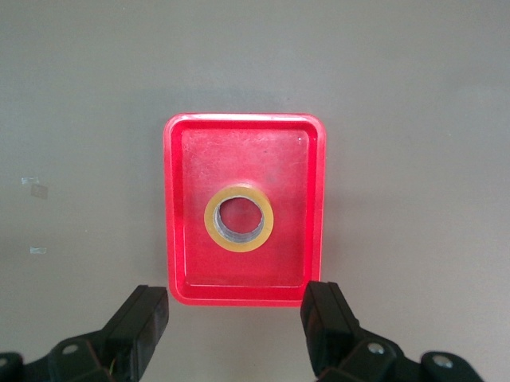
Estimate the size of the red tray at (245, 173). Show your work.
Physical size ≈ 33.0 cm
Edge pixels: (244, 114), (244, 305)
Size in the image = 305 - 114 = 191 px
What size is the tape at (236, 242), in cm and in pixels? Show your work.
Physical size ≈ 11.1 cm
Edge pixels: (206, 229), (271, 208)
Size in the image = sqrt((271 - 206)^2 + (229 - 208)^2) = 68 px
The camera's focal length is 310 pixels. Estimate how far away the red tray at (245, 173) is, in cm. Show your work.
Depth = focal length * physical size / size in the image = 310 * 33.0 / 191 = 53.6 cm
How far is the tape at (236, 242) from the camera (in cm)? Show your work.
Depth = focal length * physical size / size in the image = 310 * 11.1 / 68 = 50.6 cm
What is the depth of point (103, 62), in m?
0.517
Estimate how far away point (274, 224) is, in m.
0.551
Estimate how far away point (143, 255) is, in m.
0.566
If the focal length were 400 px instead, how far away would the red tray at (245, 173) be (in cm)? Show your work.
Depth = focal length * physical size / size in the image = 400 * 33.0 / 191 = 69.1 cm
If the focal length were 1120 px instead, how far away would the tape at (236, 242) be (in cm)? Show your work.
Depth = focal length * physical size / size in the image = 1120 * 11.1 / 68 = 182.8 cm
